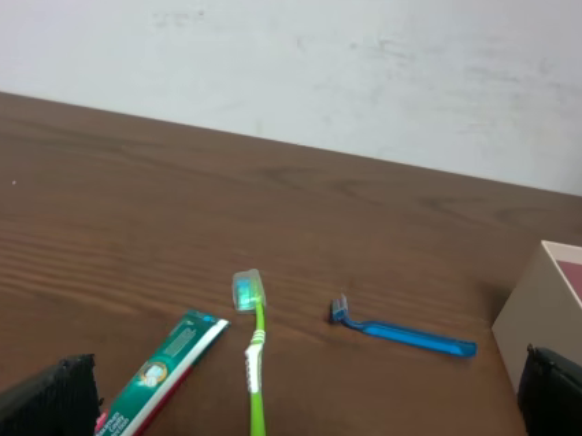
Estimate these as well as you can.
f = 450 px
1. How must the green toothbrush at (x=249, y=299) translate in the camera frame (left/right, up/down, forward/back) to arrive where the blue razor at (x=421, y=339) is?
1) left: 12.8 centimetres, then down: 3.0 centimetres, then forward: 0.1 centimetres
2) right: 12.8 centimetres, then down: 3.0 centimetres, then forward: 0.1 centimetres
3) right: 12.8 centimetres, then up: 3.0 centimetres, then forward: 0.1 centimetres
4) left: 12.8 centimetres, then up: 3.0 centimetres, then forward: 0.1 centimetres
2)
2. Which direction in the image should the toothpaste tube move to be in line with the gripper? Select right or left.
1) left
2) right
2)
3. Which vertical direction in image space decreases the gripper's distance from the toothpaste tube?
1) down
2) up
1)
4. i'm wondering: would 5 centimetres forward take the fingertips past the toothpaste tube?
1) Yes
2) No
2)
